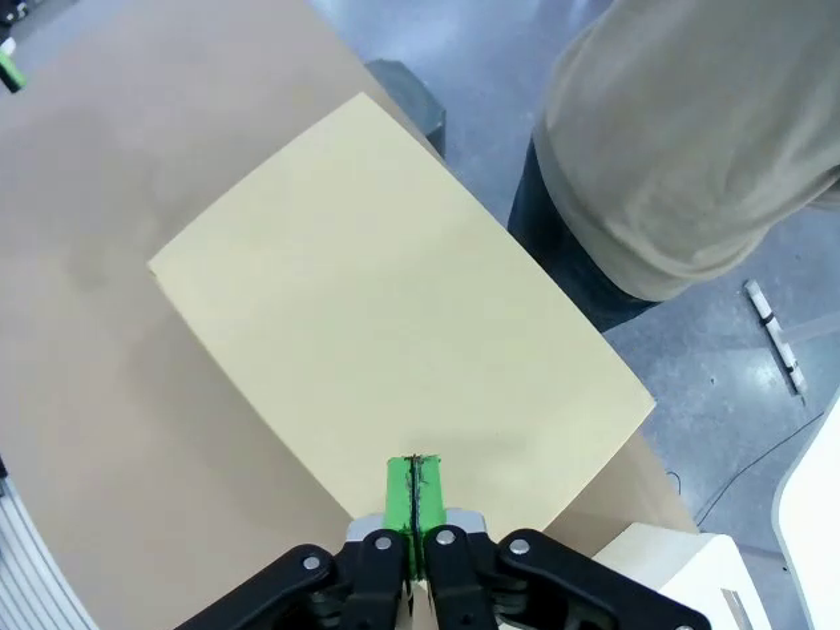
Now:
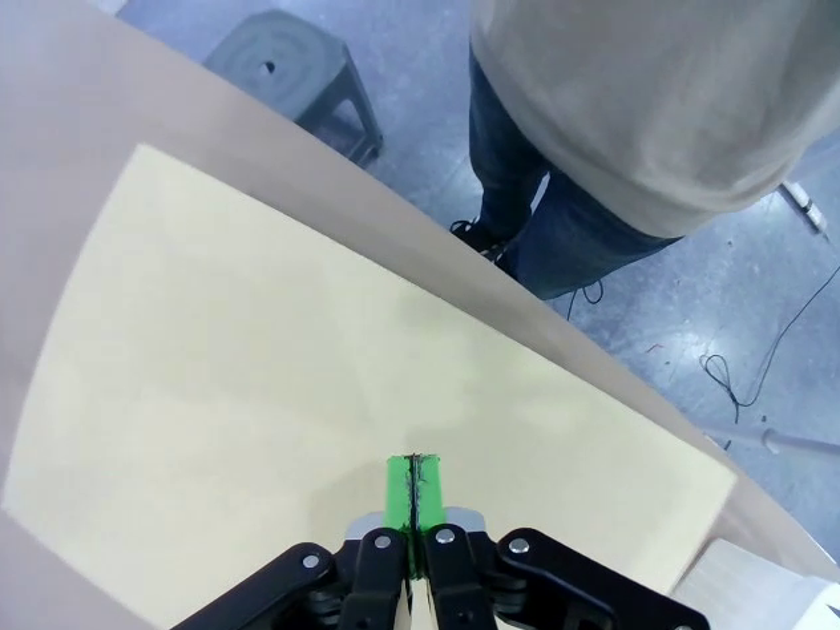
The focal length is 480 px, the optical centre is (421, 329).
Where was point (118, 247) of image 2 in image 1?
[334, 141]
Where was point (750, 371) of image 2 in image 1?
[700, 497]
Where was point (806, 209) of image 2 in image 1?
[790, 369]
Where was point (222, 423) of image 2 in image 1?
[364, 244]
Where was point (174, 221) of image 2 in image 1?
[374, 140]
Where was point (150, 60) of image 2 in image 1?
[339, 58]
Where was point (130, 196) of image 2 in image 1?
[351, 119]
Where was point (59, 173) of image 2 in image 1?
[247, 101]
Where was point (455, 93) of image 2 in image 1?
[514, 185]
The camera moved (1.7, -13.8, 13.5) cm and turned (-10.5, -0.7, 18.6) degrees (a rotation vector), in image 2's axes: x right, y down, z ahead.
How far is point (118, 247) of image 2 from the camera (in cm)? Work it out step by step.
Same point in image 1: (334, 141)
Lens distortion: too large to triangulate
Estimated depth: about 17.6 cm
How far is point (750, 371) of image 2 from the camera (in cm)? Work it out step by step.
Same point in image 1: (700, 497)
Lens distortion: too large to triangulate
Estimated depth: about 118.6 cm
